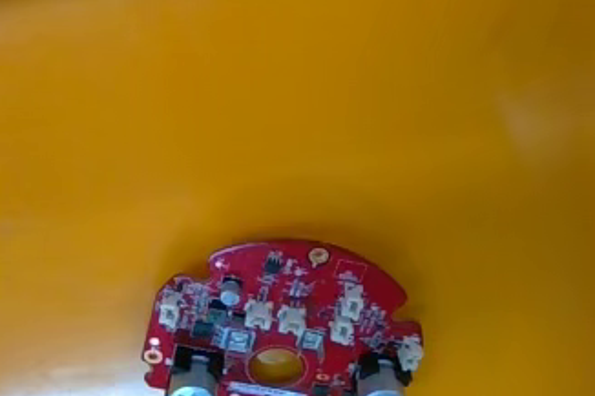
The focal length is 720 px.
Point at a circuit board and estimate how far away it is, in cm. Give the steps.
Pixel: (338, 331)
Edges: (148, 328), (421, 351)
Span in pixels = √((421 − 148)² + (351 − 328)²) = 274 px
Actual span ≈ 9.0 cm
Depth = focal length × actual span / span in pixels = 720 × 9.0 / 274 = 23.6 cm
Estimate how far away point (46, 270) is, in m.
0.23
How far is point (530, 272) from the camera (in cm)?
25.0
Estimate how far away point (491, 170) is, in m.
0.23
